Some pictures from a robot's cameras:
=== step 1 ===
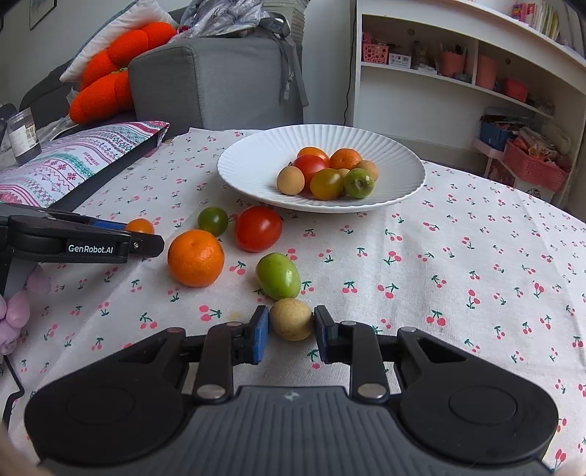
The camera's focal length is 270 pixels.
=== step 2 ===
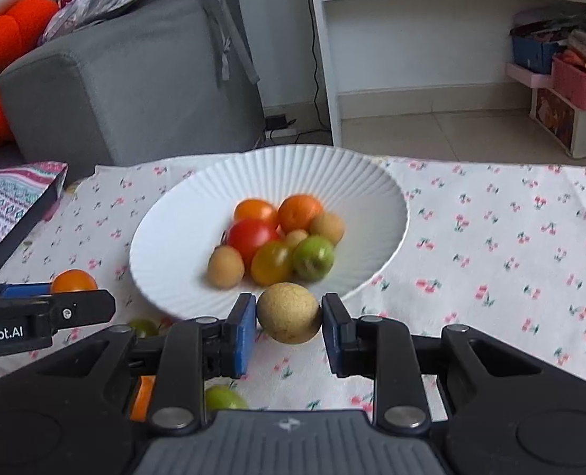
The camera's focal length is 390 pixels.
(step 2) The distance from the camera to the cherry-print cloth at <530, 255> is 27 cm.
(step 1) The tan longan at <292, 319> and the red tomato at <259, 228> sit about 9 cm from each other.
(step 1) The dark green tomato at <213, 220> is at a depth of 23 cm.
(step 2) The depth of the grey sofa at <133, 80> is 51 cm.
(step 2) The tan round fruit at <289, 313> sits 13 cm from the camera.
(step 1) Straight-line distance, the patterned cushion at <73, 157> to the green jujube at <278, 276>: 38 cm.
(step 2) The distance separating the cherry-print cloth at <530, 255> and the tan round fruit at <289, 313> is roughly 23 cm.
